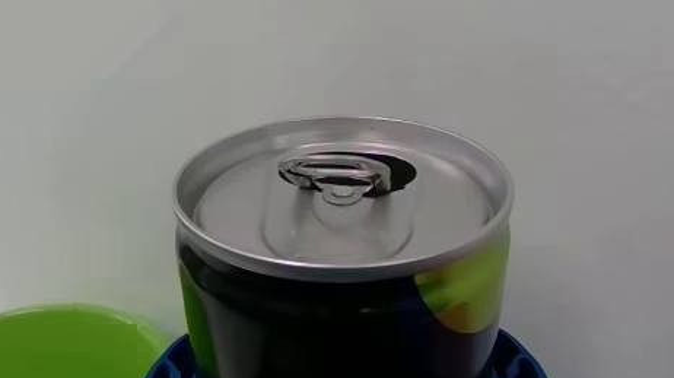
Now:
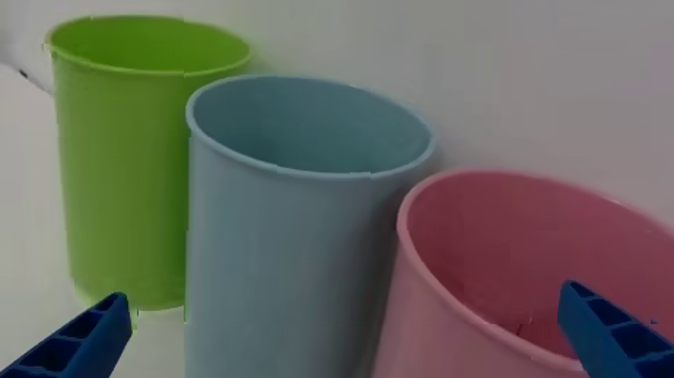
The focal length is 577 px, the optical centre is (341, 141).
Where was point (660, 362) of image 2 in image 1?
on the gripper
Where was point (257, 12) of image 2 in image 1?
[153, 269]
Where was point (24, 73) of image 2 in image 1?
out of view
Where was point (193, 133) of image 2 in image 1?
out of view
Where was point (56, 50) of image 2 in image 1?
out of view
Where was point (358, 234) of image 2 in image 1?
out of view
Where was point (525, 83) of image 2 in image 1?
out of view
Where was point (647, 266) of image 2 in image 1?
out of view
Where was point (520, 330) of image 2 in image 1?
out of view
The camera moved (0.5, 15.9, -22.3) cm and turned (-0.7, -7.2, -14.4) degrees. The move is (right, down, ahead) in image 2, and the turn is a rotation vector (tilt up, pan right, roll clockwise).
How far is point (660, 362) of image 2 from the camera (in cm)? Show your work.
Match in image 1: it moves with the camera, so can't triangulate
Estimated depth: about 10.6 cm
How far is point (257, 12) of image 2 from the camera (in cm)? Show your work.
Match in image 1: (153, 269)
Lens distortion: small
Corrected for the turn = (153, 269) rotated by (0.7, 7.2, 14.4) degrees = (206, 217)
Parallax in y = 217 - 12 = 205 px
Pixels from centre = 217 - 141 = 76 px
Depth = (focal length * move down - pixels from centre * move ahead) / parallax = (577 * 15.9 - 76 * (-22.3)) / 205 = (9174.3 - (-1694.8)) / 205 = 10869.1 / 205 = 53.0 cm
